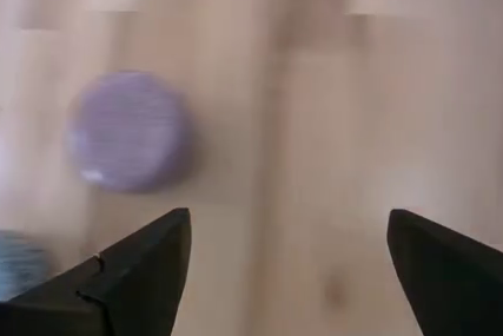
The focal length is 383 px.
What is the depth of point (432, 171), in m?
0.20
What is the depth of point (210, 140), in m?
0.22
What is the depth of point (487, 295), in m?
0.07
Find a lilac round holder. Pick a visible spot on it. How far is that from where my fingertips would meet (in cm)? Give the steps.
Where the fingertips would meet: at (291, 225), depth ≈ 11.0 cm
Lilac round holder: at (130, 131), depth ≈ 18.2 cm
Forward = object depth - fingertip depth = 18.2 - 11.0 = 7.2 cm
Right of the fingertips ≈ -7.0 cm
Down from the fingertips ≈ -3.2 cm
Straight-line distance = √(forward² + right² + down²) = √(7.2² + (-7.0)² + (-3.2)²) = 10.5 cm
